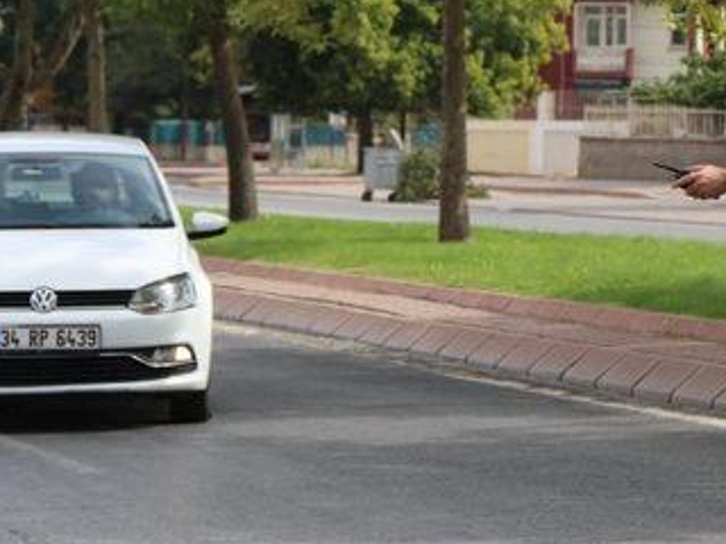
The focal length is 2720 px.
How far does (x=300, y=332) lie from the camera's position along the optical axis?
20564mm

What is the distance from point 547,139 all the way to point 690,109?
11185 mm

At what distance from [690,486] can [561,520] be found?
1.18 metres

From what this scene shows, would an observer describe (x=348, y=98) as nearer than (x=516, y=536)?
No

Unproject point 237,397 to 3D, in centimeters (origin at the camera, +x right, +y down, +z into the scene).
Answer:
(-72, 72, 1553)

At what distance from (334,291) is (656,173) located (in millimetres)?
44650

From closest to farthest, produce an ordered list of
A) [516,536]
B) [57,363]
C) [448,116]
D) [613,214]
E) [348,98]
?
1. [516,536]
2. [57,363]
3. [448,116]
4. [613,214]
5. [348,98]

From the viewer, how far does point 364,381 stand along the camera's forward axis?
16.5 meters

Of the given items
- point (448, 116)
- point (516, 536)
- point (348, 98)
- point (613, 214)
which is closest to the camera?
point (516, 536)

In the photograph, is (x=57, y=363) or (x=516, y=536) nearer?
(x=516, y=536)

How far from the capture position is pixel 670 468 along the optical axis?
1224 centimetres

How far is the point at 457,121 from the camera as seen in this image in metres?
27.4

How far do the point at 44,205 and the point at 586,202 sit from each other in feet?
124

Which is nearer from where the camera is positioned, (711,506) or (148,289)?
(711,506)

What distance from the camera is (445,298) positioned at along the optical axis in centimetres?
2130

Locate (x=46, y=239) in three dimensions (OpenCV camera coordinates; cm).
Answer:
(-167, -17, 1433)

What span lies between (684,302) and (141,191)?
17.4 feet

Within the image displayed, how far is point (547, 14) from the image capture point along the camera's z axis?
109ft

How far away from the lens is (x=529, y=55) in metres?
78.4

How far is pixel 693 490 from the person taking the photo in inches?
452

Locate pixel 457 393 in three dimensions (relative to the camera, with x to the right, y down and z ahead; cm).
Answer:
(55, 70, 1579)

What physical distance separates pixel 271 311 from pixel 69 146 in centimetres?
636

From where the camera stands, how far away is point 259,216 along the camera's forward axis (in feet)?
112
